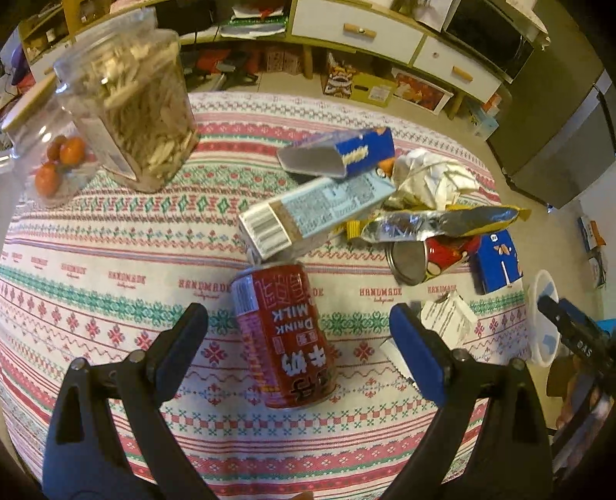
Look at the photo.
<question>Can you see whether point <255, 359> or point <322, 52> is farther from the camera?</question>
<answer>point <322, 52></answer>
<question>Can you see whether point <265, 349> or point <473, 312> is farther from the camera?</question>
<answer>point <473, 312></answer>
<question>Work out how far point <163, 327> is from the camera's viewpoint. Measure in mm. Number only.</question>
<answer>145</answer>
<question>From the viewpoint of this shot, is point <363, 301> under 130 mm away? Answer yes or no.</question>
<answer>No</answer>
<question>Point <450, 167> and point <265, 349>: distance (mm)? Number only.</question>
<answer>185</answer>
<question>If I'm looking through this camera, how far away is point <450, 167> (mm)? Number only.</question>
<answer>153</answer>
